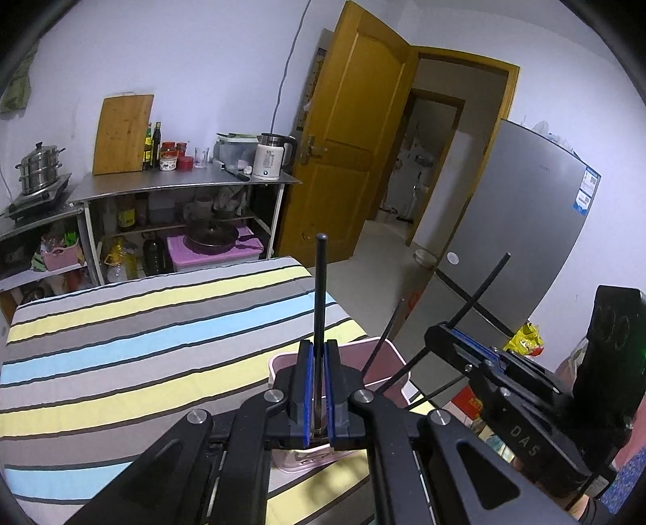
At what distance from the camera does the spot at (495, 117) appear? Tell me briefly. The spot at (495, 117) appears at a camera distance of 1.69m.
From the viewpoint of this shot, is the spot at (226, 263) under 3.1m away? Yep
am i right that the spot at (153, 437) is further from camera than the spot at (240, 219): Nope
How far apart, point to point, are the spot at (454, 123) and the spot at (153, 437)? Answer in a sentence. From the spot at (454, 123) to the spot at (153, 437) it is 3.25m.
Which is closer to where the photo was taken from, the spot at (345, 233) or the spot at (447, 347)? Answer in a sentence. Comparing how far the spot at (345, 233) and the spot at (447, 347) are from the camera, the nearer is the spot at (447, 347).
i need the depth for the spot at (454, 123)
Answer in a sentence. Relative to the camera, the spot at (454, 123) sits at a depth of 2.09m.
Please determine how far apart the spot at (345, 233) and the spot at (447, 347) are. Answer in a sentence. In the real scene, the spot at (345, 233) and the spot at (447, 347) are separated by 1.93m, point to point.
